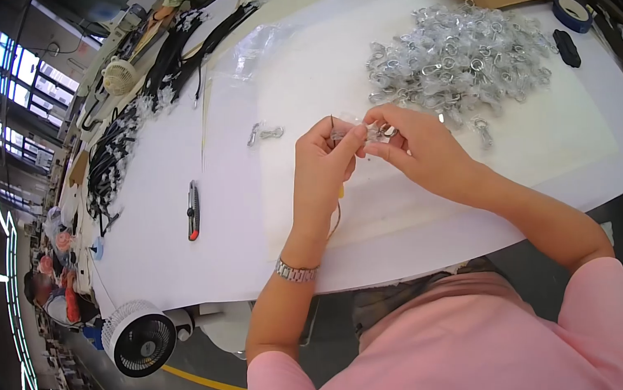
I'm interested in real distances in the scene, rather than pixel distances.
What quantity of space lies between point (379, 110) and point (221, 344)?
0.955m

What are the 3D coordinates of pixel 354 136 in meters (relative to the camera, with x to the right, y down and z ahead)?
(0.054, -0.073, 0.310)

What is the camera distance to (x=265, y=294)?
365mm

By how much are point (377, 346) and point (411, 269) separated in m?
0.126

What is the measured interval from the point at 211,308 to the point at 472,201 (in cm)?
93.8

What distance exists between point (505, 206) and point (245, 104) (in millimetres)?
588

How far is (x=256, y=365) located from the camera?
306 mm

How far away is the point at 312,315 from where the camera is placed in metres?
1.120

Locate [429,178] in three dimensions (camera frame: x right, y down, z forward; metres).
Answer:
(0.129, -0.018, 0.256)

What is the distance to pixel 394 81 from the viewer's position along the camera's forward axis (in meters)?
0.407

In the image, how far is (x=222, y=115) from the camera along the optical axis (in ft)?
2.069

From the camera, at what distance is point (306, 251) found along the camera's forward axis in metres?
0.332

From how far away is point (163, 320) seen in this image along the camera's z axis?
495 millimetres

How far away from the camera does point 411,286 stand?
48.3cm

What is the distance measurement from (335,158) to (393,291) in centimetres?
33.6

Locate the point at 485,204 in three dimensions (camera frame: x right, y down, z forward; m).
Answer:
(0.202, 0.013, 0.244)

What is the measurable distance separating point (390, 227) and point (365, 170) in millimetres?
108

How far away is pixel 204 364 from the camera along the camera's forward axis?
1360 mm
